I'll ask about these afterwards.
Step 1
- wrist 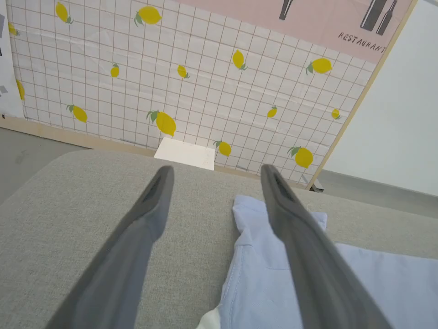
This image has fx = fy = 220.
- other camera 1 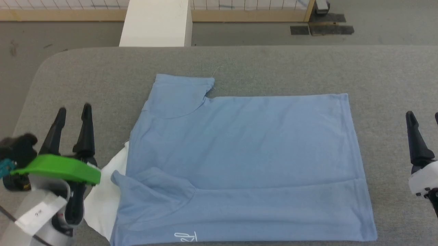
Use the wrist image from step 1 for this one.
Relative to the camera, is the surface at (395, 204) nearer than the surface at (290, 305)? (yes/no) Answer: No
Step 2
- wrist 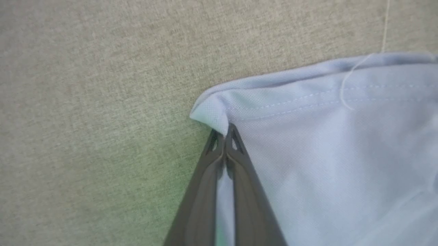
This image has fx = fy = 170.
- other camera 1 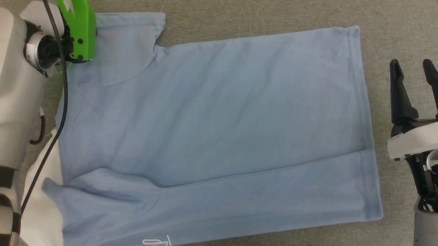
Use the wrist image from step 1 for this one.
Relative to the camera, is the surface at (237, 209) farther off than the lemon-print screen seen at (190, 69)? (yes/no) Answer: No
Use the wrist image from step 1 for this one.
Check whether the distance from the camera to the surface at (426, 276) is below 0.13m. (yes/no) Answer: No
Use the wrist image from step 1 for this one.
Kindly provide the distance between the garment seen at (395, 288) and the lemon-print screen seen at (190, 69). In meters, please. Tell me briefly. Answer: Approximately 0.706m.
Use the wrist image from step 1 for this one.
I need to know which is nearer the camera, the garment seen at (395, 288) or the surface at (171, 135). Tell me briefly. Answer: That would be the garment seen at (395, 288).
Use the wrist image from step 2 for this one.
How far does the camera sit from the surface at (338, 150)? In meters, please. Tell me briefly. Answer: It's roughly 0.100m from the lens.
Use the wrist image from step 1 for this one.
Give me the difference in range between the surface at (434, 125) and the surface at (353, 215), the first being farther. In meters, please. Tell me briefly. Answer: The surface at (434, 125) is farther by 0.602m.
